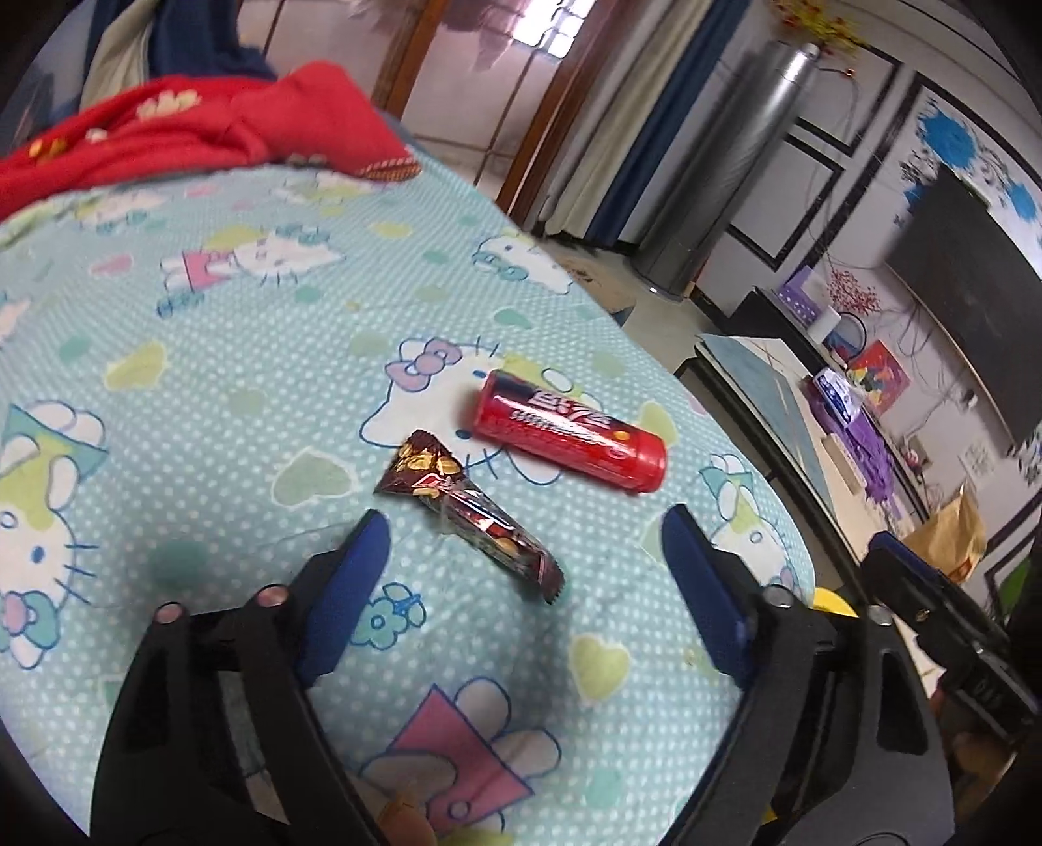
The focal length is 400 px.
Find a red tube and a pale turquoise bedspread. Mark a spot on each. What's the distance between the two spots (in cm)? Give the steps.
Red tube: pixel (569, 433), depth ≈ 17.3 cm
Pale turquoise bedspread: pixel (196, 365), depth ≈ 13.7 cm
Gap across the image ≈ 17.1 cm
Depth gap = 17.3 − 13.7 = 3.6 cm
Distance = √(gap across the image² + depth gap²) = √(17.1² + 3.6²) = 17.5 cm
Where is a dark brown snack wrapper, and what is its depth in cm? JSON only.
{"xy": [473, 511], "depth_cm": 14.0}
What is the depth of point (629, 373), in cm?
26.2
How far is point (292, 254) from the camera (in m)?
0.21
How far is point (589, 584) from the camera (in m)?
0.15
